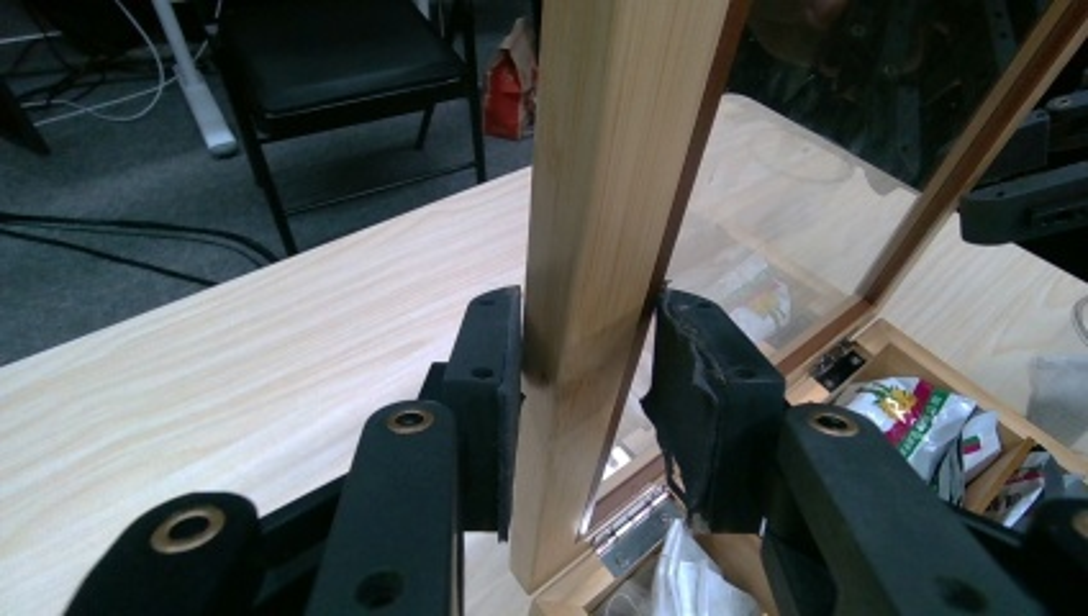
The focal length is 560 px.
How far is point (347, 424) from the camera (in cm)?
30.4
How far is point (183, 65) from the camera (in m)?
1.554
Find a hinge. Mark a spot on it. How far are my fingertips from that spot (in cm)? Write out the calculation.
Where the fingertips would meet: pixel (591, 345), depth ≈ 11.4 cm
Hinge: pixel (629, 537), depth ≈ 20.4 cm
Forward = object depth - fingertip depth = 20.4 - 11.4 = 9.0 cm
Right of the fingertips ≈ 2.2 cm
Down from the fingertips ≈ 7.7 cm
Distance = √(forward² + right² + down²) = √(9.0² + 2.2² + 7.7²) = 12.0 cm
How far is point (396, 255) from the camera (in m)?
0.395
